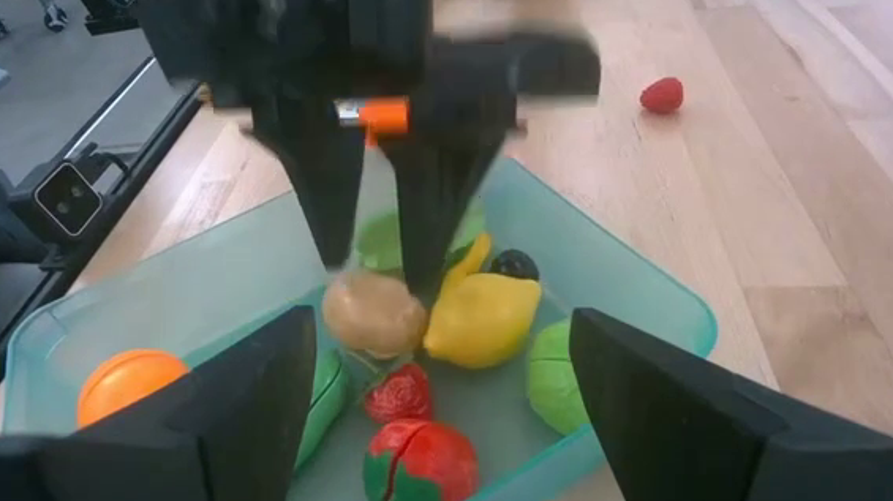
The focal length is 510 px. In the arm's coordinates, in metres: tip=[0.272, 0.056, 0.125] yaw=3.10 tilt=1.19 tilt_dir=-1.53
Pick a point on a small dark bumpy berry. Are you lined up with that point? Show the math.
Small dark bumpy berry: pixel (514, 263)
Spot straight below the gripper: (486, 492)
Offset right in the picture ≈ 0.028 m
Offset up in the picture ≈ 0.128 m
Picture right, in the arm's axes = (cos(yaw), sin(yaw)) = (cos(3.10), sin(3.10)) = (-0.999, 0.042)
Picture up, in the arm's axes = (-sin(yaw), cos(yaw)) = (-0.042, -0.999)
Move = offset right × picture right + offset up × picture up = 0.028 × (-0.999, 0.042) + 0.128 × (-0.042, -0.999) = (-0.033, -0.127) m
New position = tip + move = (0.272, 0.056) + (-0.033, -0.127) = (0.239, -0.071) m
Length of the move = √((-0.033)² + (-0.127)²) = 0.131 m
Lined up (within 0.02 m)? 0.131 ≥ 0.02, so no
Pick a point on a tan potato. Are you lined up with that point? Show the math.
Tan potato: pixel (376, 316)
Spot straight below the gripper: (486, 492)
Offset right in the picture ≈ -0.043 m
Offset up in the picture ≈ 0.090 m
Picture right, in the arm's axes = (cos(yaw), sin(yaw)) = (cos(3.10), sin(3.10)) = (-0.999, 0.042)
Picture up, in the arm's axes = (-sin(yaw), cos(yaw)) = (-0.042, -0.999)
Move = offset right × picture right + offset up × picture up = -0.043 × (-0.999, 0.042) + 0.090 × (-0.042, -0.999) = (0.039, -0.092) m
New position = tip + move = (0.272, 0.056) + (0.039, -0.092) = (0.311, -0.036) m
Length of the move = √(0.039² + (-0.092)²) = 0.100 m
Lined up (within 0.02 m)? 0.100 ≥ 0.02, so no
